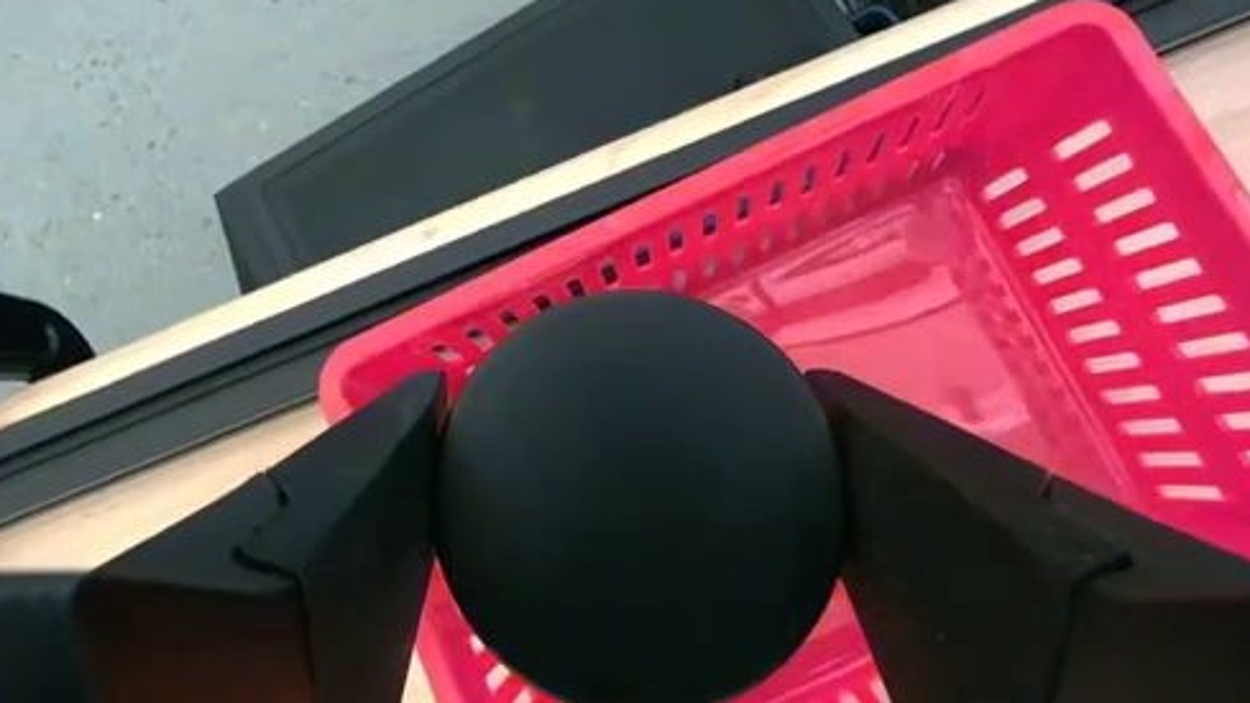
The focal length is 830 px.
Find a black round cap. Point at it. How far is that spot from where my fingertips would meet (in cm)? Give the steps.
Where the fingertips would meet: at (623, 399), depth ≈ 11.0 cm
Black round cap: at (637, 476), depth ≈ 8.8 cm
Forward = object depth − fingertip depth = 8.8 − 11.0 = -2.2 cm
Right of the fingertips ≈ 0.0 cm
Down from the fingertips ≈ 0.4 cm
Straight-line distance = √(forward² + right² + down²) = √((-2.2)² + 0.0² + 0.4²) = 2.2 cm
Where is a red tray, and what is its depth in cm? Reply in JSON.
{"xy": [990, 244], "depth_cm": 18.5}
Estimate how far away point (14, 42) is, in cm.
118.1
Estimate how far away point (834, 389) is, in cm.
9.8
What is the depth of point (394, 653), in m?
0.083
